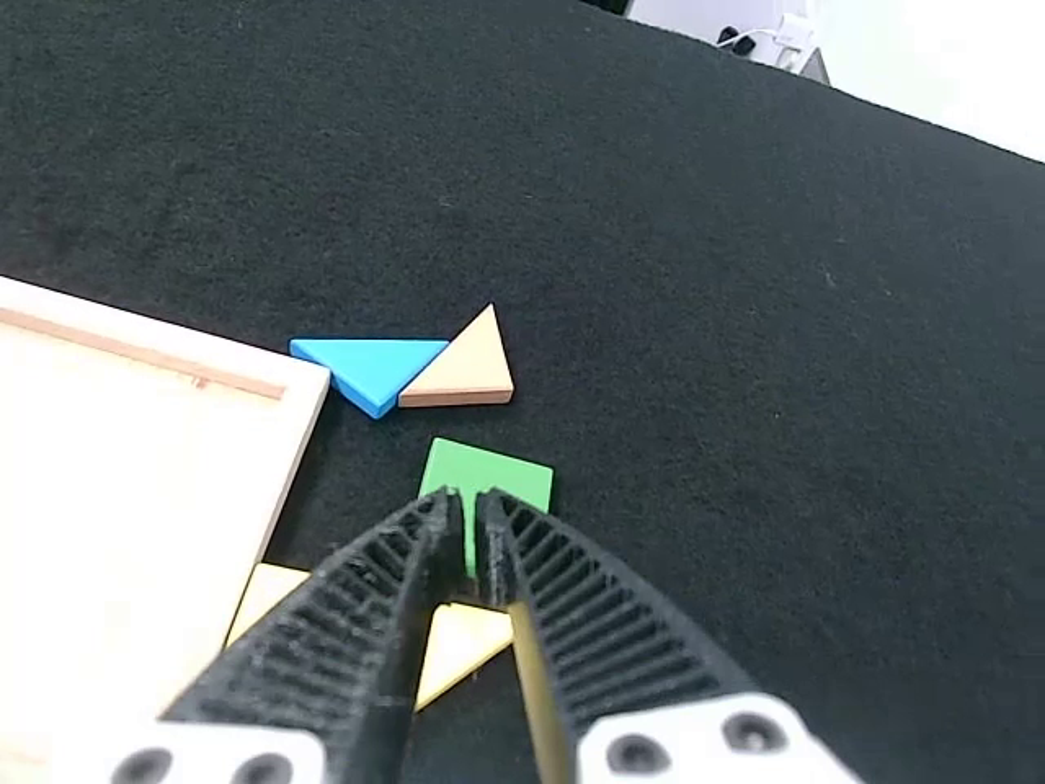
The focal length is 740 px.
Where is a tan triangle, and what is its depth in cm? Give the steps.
Location: (469, 374)
Endpoints: (443, 352), (492, 402)
Span in pixels = √((492 - 443)² + (402 - 352)²) = 70 px
Physical span ≈ 2.1 cm
Depth = focal length · physical span / span in pixels = 740 · 2.1 / 70 = 22.2 cm
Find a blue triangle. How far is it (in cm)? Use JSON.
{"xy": [371, 371], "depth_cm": 20.8}
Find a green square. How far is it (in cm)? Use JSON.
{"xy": [462, 466], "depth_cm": 19.7}
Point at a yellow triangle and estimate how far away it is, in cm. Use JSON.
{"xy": [469, 636], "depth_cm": 18.2}
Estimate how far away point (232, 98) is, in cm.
26.4
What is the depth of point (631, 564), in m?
0.20
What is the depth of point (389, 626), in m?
0.10
